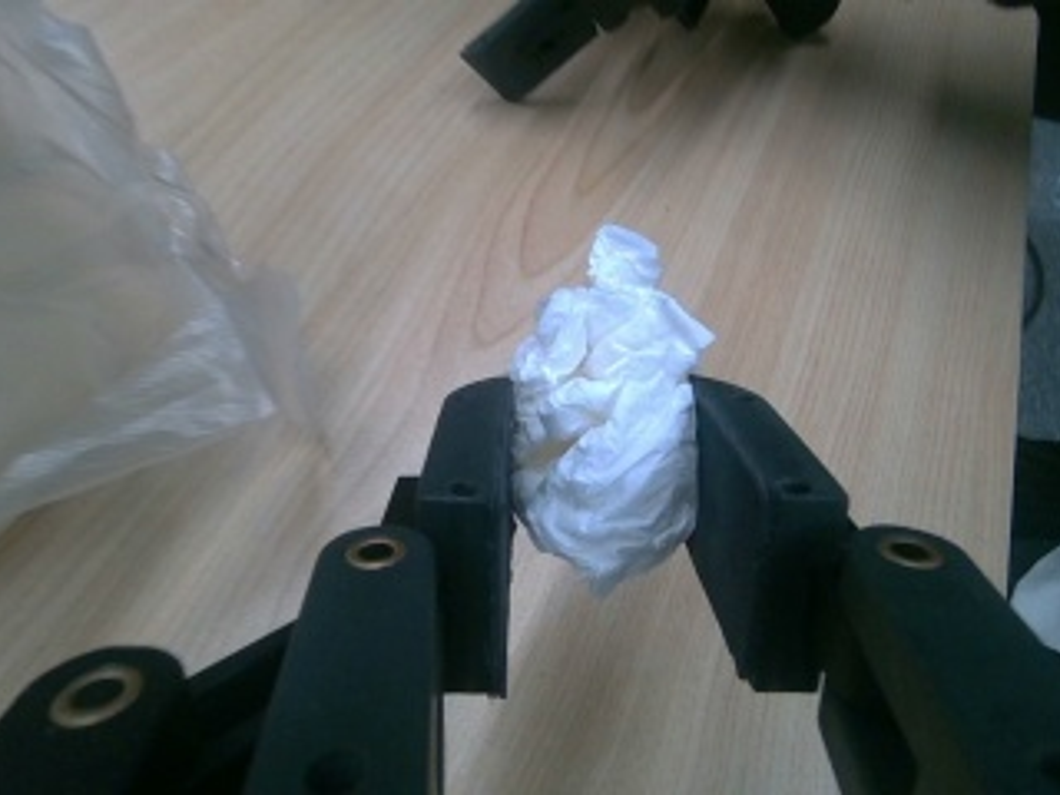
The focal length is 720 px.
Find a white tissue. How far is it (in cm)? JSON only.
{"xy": [607, 356], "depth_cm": 9.6}
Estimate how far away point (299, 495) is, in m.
0.159
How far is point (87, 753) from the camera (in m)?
0.050
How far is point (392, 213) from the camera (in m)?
0.212
